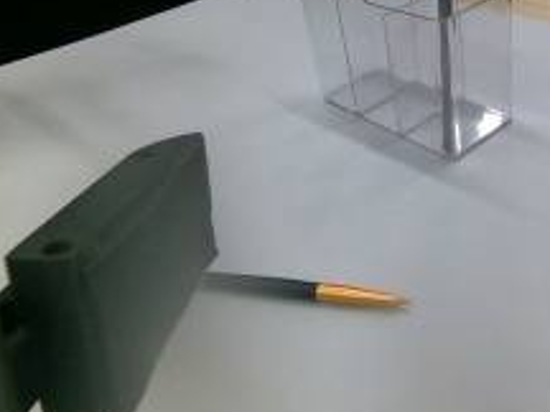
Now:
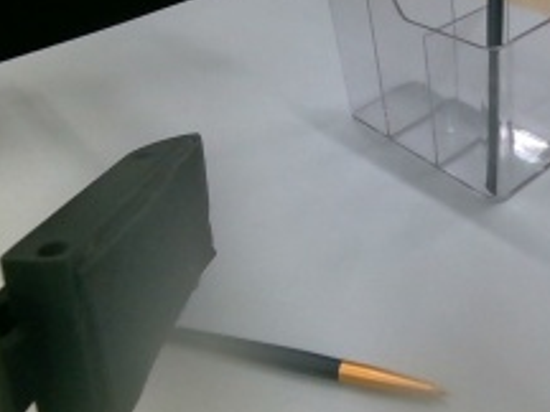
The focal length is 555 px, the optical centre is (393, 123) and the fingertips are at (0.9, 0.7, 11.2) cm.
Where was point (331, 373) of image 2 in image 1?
[309, 294]
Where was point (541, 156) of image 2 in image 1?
[490, 121]
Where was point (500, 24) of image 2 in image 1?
out of view
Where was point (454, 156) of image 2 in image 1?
[415, 126]
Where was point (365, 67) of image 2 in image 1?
[335, 57]
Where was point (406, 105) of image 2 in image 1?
[372, 89]
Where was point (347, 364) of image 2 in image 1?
[323, 286]
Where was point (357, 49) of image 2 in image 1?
[326, 39]
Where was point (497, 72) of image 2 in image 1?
[448, 40]
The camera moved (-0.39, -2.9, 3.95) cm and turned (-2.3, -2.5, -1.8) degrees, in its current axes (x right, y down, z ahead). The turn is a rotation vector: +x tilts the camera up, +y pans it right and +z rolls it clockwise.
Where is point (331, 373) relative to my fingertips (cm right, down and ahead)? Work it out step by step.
Match in image 1: (309, 294)
Lens distortion: small
Without the rotation = (309, 294) rotated by (2.3, 2.5, 1.8) degrees = (330, 267)
Shift in y = 267 - 373 = -106 px
Pixels from centre = 267 - 123 = 144 px
Depth = (focal length * move down - pixels from centre * move ahead) / shift = (555 * (-2.9) - 144 * 3.95) / (-106) = (-1609.5 - 568.8) / (-106) = -2178.3 / (-106) = 20.6 cm
Right of the camera = (x - centre x) * depth / focal length = (331 - 393) * 20.6 / 555 = -2.3 cm
Down from the camera = (y - centre y) * depth / focal length = (373 - 123) * 20.6 / 555 = 9.3 cm
Offset = (right, down, depth) - fingertips = (-2.3, 9.3, 20.6) - (0.9, 0.7, 11.2) = (-3.2, 8.6, 9.4) cm
Between the fingers? no
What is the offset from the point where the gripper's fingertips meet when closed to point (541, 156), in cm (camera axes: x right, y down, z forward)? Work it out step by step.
Match in image 1: (490, 121)
Lens distortion: small
Without the rotation = (490, 121) rotated by (2.3, 2.5, 1.8) degrees = (516, 102)
Shift in y = 102 - 156 = -54 px
Pixels from centre = 102 - 123 = -21 px
Depth = (focal length * move down - pixels from centre * move ahead) / shift = (555 * (-2.9) - (-21) * 3.95) / (-54) = (-1609.5 - (-82.95)) / (-54) = -1526.55 / (-54) = 28.3 cm
Right of the camera = (x - centre x) * depth / focal length = (541 - 393) * 28.3 / 555 = 7.5 cm
Down from the camera = (y - centre y) * depth / focal length = (156 - 123) * 28.3 / 555 = 1.7 cm
Offset = (right, down, depth) - fingertips = (7.5, 1.7, 28.3) - (0.9, 0.7, 11.2) = (6.6, 1.0, 17.1) cm
Between the fingers? no
